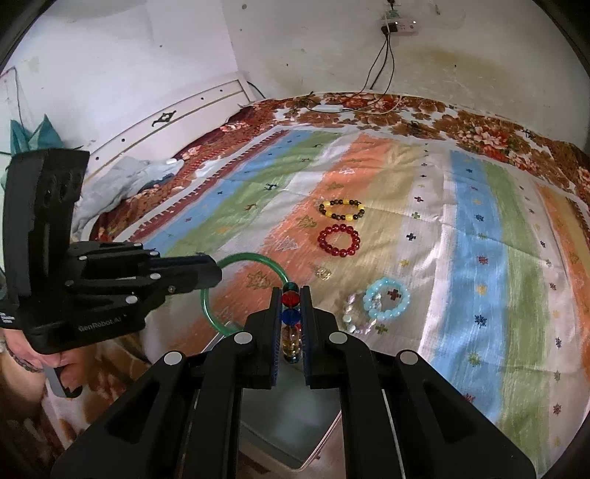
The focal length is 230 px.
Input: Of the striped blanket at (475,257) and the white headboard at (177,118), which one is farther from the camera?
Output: the white headboard
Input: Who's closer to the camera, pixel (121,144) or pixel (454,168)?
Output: pixel (454,168)
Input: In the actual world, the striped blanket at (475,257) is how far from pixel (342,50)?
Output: 1.091 m
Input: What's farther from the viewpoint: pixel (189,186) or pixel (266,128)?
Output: pixel (266,128)
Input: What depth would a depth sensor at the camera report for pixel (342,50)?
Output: 0.796 m
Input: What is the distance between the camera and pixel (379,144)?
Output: 0.627 m
